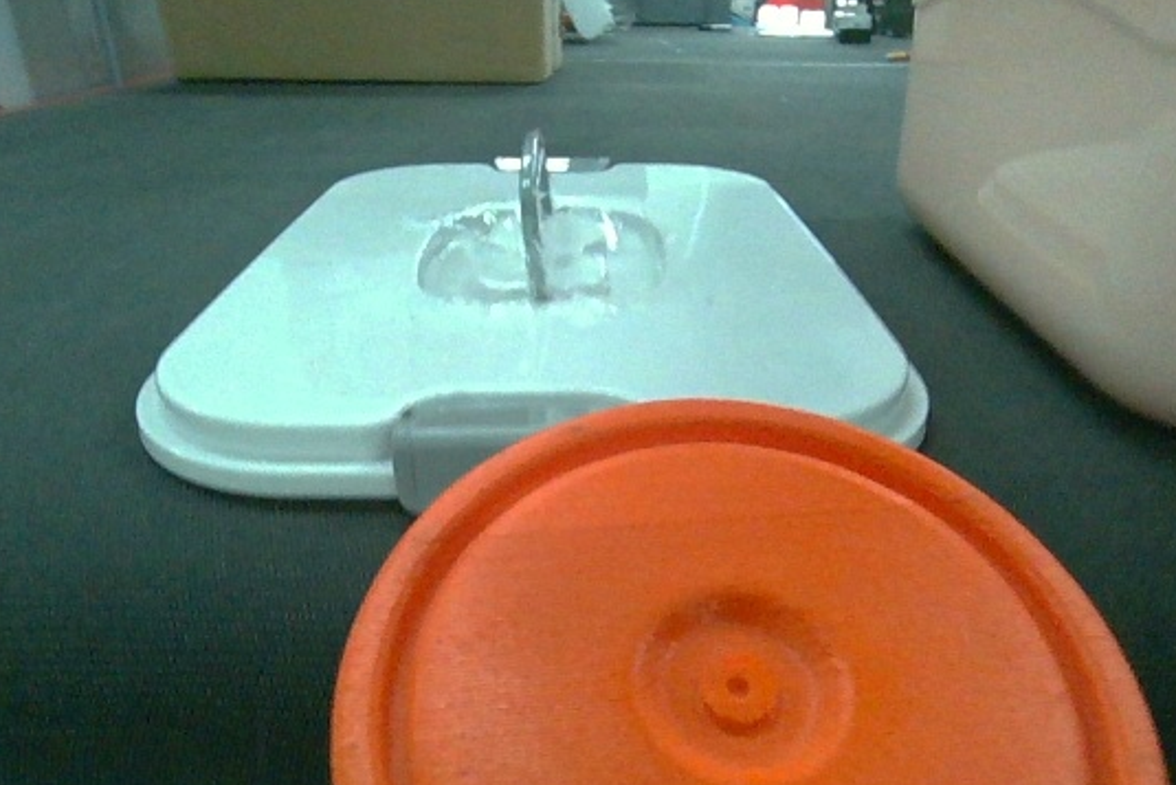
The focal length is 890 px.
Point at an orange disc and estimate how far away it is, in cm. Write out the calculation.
Location: (728, 722)
Endpoints: (335, 713), (1146, 713)
Size in pixels = 1146 − 335 = 811 px
Real size ≈ 5.7 cm
Distance from the camera = focal length × real size / size in pixels = 890 × 5.7 / 811 = 6.3 cm
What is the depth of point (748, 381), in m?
0.261
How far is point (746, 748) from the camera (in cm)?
6.2
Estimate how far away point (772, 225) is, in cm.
40.0
